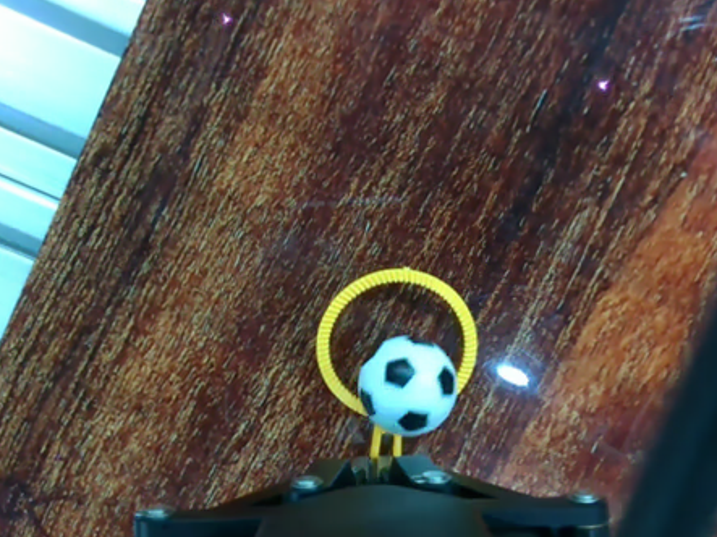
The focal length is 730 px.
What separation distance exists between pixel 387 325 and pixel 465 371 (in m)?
0.04

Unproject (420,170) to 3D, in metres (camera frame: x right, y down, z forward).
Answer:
(0.023, -0.037, 0.275)

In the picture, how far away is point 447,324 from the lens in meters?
0.28

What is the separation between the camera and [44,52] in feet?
0.87

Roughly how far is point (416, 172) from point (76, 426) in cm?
15.8

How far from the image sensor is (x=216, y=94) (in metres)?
0.27

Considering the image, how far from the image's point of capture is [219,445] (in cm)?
27.9

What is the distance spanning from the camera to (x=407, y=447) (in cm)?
28.2

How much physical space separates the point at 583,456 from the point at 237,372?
140 mm

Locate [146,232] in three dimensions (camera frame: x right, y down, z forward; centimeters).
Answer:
(-7.8, -1.3, 27.1)

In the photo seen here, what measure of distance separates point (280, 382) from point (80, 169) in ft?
0.35

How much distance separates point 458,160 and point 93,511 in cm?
19.1

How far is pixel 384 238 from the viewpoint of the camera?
10.88 inches

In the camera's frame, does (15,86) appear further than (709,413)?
No

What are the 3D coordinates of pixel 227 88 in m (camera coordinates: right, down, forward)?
(-0.048, -0.066, 0.269)

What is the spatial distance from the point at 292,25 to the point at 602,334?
166 mm

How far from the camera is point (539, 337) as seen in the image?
0.28 metres

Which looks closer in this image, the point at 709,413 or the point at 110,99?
the point at 110,99

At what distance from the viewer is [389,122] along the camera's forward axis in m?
0.27

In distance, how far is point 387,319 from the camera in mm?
279
